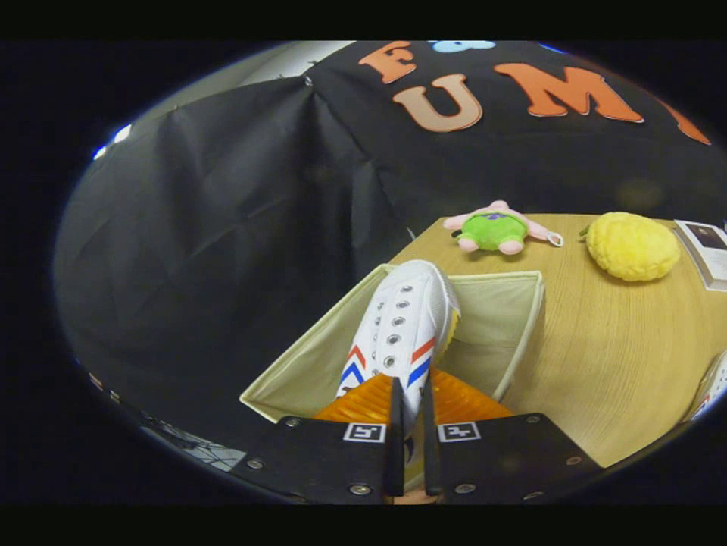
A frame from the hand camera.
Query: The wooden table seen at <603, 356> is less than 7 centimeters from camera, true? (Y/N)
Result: N.
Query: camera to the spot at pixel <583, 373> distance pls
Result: 17.1 centimeters.
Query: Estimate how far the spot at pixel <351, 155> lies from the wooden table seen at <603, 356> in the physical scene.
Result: 102.3 centimeters.
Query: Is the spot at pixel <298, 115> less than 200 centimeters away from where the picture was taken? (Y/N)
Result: Y.
